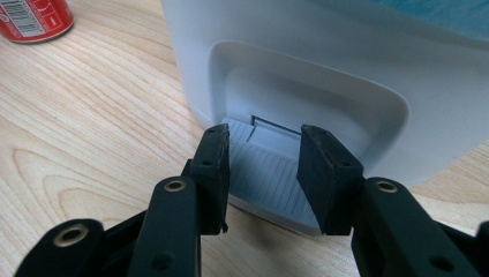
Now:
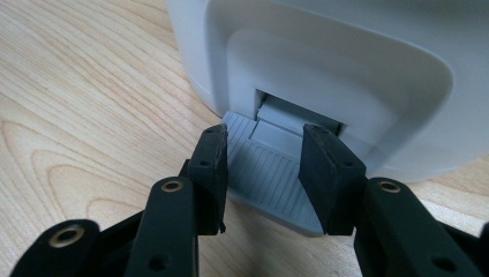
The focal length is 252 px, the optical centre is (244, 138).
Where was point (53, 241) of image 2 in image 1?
on the gripper
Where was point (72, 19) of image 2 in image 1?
[77, 53]
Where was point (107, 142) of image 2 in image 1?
[115, 166]
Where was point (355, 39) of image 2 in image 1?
[332, 77]
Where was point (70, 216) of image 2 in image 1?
hidden
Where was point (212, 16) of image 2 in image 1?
[215, 57]
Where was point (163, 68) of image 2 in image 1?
[164, 97]
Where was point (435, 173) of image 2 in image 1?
[409, 184]
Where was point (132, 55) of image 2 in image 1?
[134, 86]
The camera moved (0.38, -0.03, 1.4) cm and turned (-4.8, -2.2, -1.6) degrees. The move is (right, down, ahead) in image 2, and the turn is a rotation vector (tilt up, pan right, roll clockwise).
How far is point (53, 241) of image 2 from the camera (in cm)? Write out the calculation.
Match in image 1: it moves with the camera, so can't triangulate
Depth by eye ≈ 5.2 cm
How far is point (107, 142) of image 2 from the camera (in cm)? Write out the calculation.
Match in image 1: (115, 166)
Lens distortion: small
Corrected for the turn = (115, 166) rotated by (4.8, 2.2, 1.6) degrees = (127, 141)
Disparity in x = 127 − 107 = 20 px
Pixels from centre = 127 − 244 = -117 px
Depth = (focal length × move right − pixels from centre × move ahead) ÷ disparity = (252 × 0.38 − (-117) × 1.4) ÷ 20 = (95.76 − (-163.8)) ÷ 20 = 259.56 ÷ 20 = 13.0 cm
